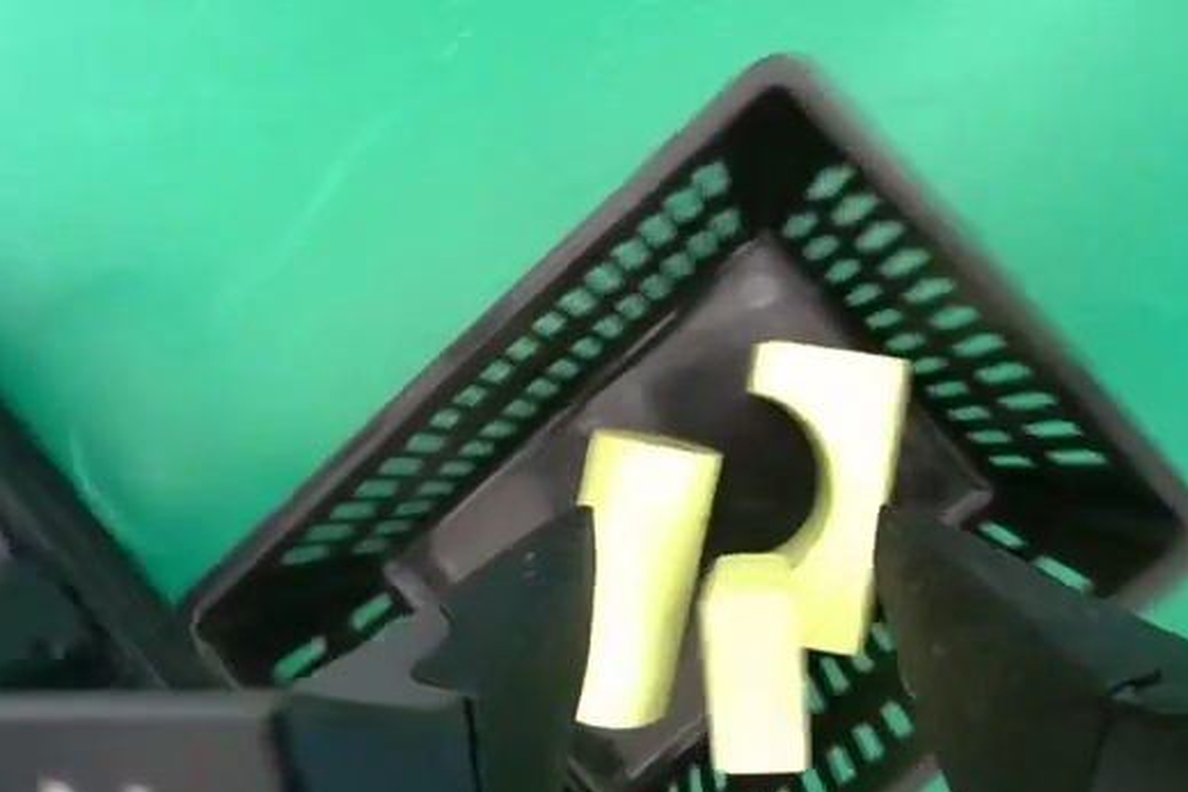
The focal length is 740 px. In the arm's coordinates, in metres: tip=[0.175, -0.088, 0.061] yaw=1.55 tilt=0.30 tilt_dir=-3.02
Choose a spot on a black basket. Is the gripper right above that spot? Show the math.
Black basket: pixel (932, 289)
Where the gripper would land: (724, 497)
Error right in the picture: about 0.040 m
Error up in the picture: about 0.042 m
Picture right, in the arm's axes = (cos(yaw), sin(yaw)) = (cos(1.55), sin(1.55)) = (0.021, 1.000)
Picture up, in the arm's axes = (-sin(yaw), cos(yaw)) = (-1.000, 0.021)
Move = error right * picture right + error up * picture up = 0.040 * (0.021, 1.000) + 0.042 * (-1.000, 0.021) = (-0.041, 0.041) m
Target = tip + move = (0.175, -0.088) + (-0.041, 0.041) = (0.134, -0.047) m
Length of the move = sqrt((-0.041)^2 + 0.041^2) = 0.058 m
Lined up (within 0.02 m)? 0.058 >= 0.02, so no
